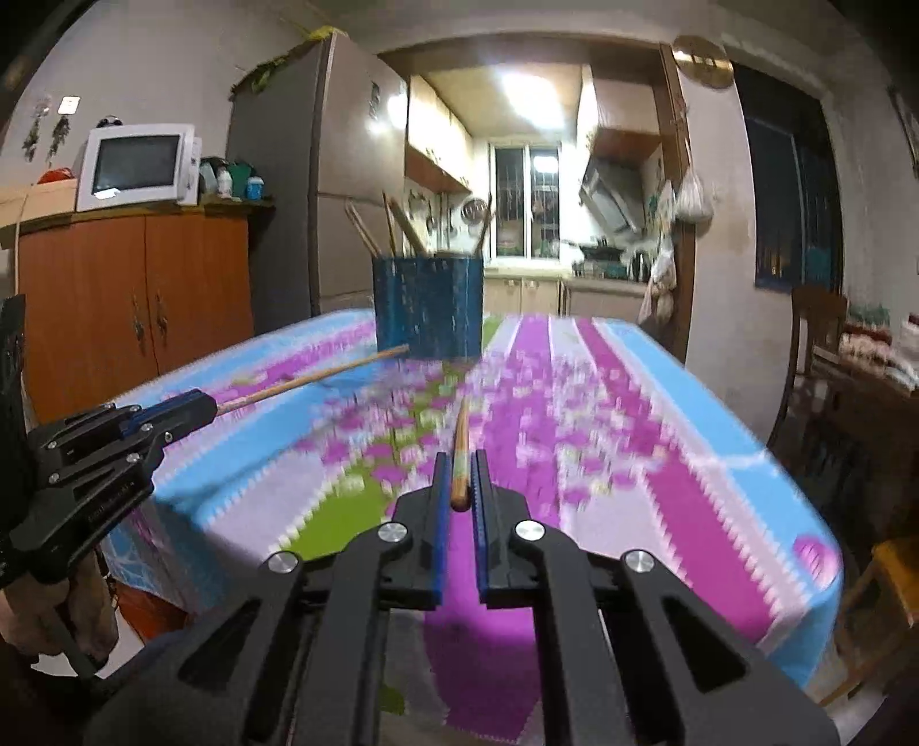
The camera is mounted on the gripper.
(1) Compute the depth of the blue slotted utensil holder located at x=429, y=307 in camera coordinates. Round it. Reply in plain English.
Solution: From where the picture was taken, the blue slotted utensil holder located at x=429, y=307 is about 43cm away.
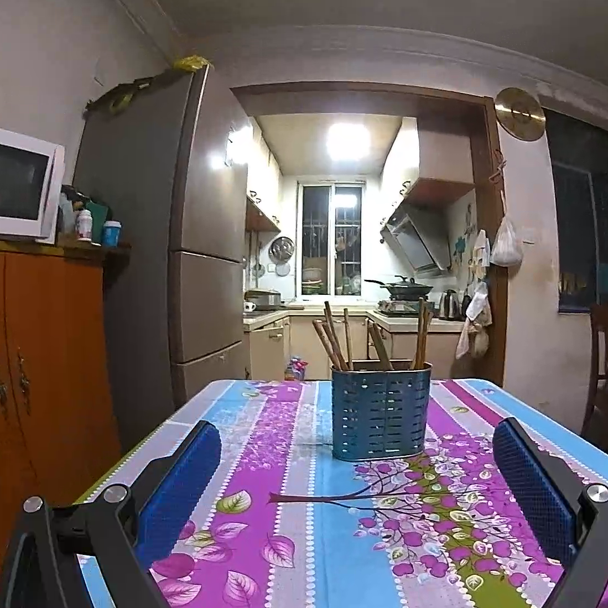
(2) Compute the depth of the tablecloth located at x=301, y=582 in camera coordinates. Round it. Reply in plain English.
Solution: From where the picture was taken, the tablecloth located at x=301, y=582 is about 24cm away.
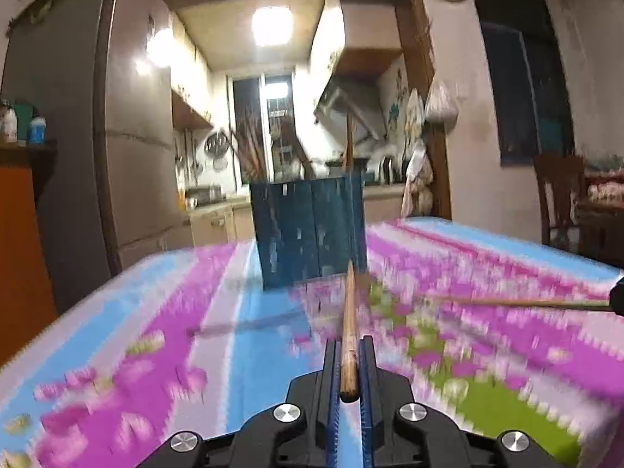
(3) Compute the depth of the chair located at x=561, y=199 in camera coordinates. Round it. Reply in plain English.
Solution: From where the picture was taken, the chair located at x=561, y=199 is about 177cm away.
